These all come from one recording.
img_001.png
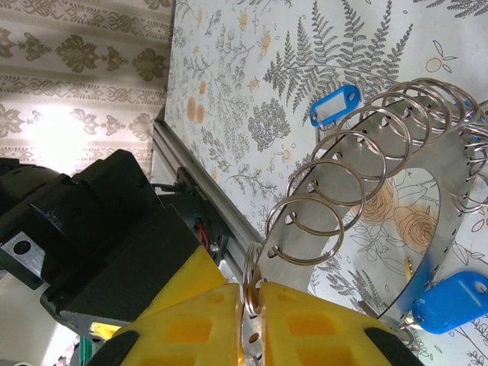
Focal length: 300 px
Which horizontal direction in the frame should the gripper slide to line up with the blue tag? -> Right.
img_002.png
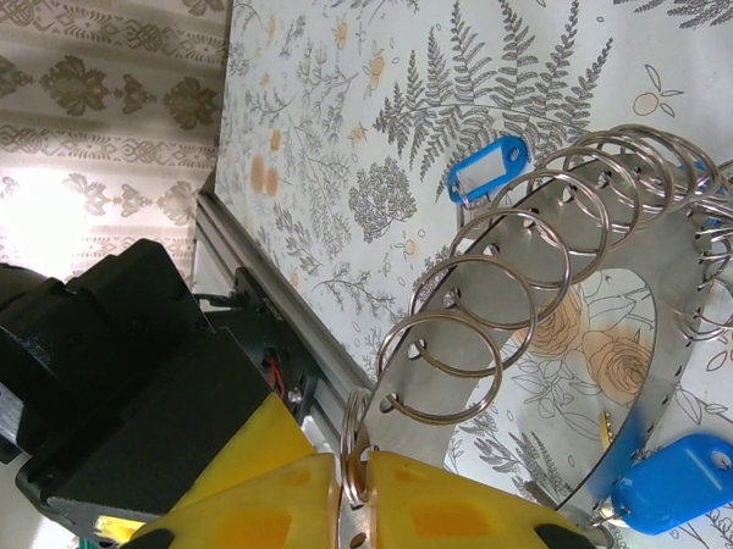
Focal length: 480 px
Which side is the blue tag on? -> Right.
